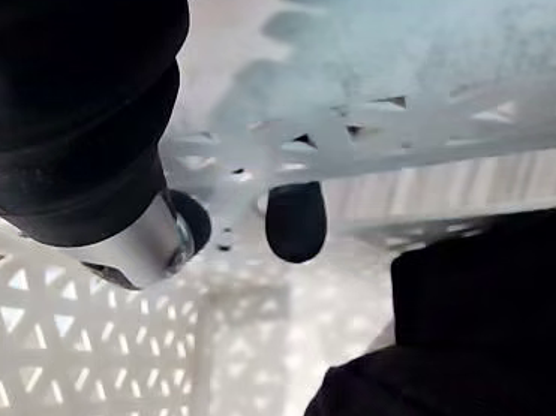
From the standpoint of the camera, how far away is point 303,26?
0.076m

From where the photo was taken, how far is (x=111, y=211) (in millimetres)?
71

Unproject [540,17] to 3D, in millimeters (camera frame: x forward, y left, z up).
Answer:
(63, -38, 27)

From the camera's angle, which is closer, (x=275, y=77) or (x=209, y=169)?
(x=275, y=77)

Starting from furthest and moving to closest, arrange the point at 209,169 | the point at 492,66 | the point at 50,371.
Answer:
the point at 50,371
the point at 209,169
the point at 492,66

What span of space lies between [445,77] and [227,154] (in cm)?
5.1

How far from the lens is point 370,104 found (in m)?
0.079

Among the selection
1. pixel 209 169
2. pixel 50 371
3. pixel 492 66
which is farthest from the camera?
pixel 50 371

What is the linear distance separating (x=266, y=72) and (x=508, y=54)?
1.58 inches

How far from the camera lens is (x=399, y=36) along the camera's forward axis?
7.0 cm

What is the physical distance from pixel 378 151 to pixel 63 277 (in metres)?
0.130

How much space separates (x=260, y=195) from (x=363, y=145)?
3.9 centimetres

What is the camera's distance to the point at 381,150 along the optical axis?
0.094m

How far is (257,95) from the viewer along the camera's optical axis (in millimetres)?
85

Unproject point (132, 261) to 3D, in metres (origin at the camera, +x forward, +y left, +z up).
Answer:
(0.089, 0.028, -0.010)

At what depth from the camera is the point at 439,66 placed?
0.231 ft

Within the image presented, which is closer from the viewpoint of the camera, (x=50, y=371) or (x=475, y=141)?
(x=475, y=141)

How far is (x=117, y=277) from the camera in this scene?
9.9 centimetres

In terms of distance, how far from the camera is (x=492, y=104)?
0.075 meters

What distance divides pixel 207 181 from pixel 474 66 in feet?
0.227

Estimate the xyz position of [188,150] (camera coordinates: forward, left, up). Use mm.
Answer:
(103, 20, 13)

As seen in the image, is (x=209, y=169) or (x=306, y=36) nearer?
(x=306, y=36)
